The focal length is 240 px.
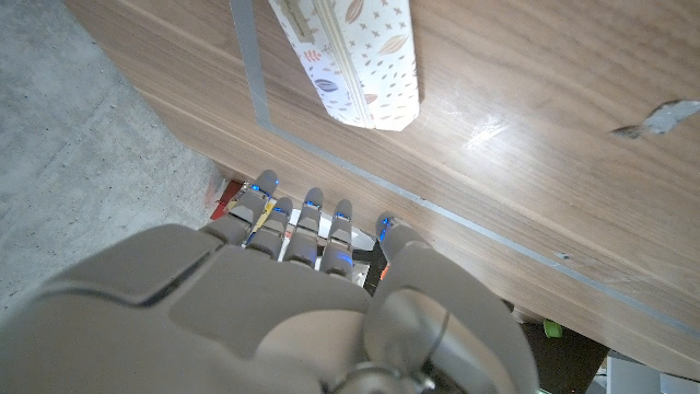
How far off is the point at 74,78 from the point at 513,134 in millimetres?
491

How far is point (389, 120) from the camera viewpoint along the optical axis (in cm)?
19.6

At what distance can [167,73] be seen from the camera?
30.1cm

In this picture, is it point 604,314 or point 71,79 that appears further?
point 604,314

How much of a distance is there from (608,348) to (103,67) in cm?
119.8

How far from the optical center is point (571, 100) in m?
0.147

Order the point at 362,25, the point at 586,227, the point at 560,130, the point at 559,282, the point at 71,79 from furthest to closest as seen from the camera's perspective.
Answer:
the point at 559,282
the point at 71,79
the point at 586,227
the point at 560,130
the point at 362,25

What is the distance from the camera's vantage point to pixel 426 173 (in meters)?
0.271

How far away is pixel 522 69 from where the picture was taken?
0.470 feet

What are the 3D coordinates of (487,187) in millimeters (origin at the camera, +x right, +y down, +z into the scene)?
(147, -14, 251)

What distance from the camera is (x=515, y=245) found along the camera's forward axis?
0.338 meters

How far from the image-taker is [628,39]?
0.115m

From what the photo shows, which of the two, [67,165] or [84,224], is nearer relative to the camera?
[67,165]

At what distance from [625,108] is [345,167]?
253 millimetres

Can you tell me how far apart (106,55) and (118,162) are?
6.43 inches

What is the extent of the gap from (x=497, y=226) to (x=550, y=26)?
235 mm

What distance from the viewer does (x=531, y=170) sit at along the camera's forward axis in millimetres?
207

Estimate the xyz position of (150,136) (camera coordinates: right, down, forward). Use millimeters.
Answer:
(-367, -116, 458)

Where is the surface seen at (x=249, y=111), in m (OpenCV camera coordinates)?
(-0.119, -0.105, 0.302)

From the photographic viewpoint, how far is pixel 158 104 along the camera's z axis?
1.306 feet

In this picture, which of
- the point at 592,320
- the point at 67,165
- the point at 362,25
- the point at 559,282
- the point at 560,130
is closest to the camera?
the point at 362,25

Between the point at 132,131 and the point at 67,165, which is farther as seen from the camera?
the point at 132,131

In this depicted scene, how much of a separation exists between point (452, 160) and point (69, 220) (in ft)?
1.798
